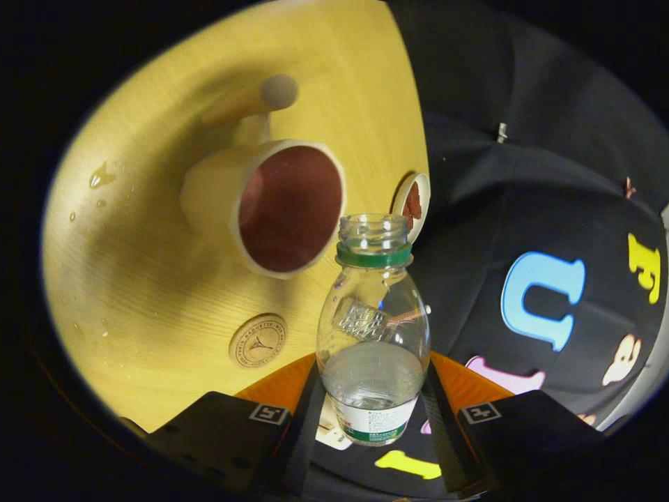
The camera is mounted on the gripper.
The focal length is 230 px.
Q1. Work out whether the bottle at <373, 328> or the round coaster at <258, 340> is the more distant one.
A1. the round coaster

Q2. depth from camera for the spot at pixel <542, 356>
Report lengths in centimeters.
A2. 36.7 cm

Q3. What's the camera's distance to the spot at pixel <490, 183> (centimeters)?
A3. 70.5 cm

Q4. Compute the depth of the spot at pixel <205, 144> in camera coordinates. Report lengths in centimeters.
A4. 15.2 cm

Q5. Which of these two is further from the camera: the spot at pixel <279, 118>, the spot at pixel <518, 146>?
A5. the spot at pixel <518, 146>

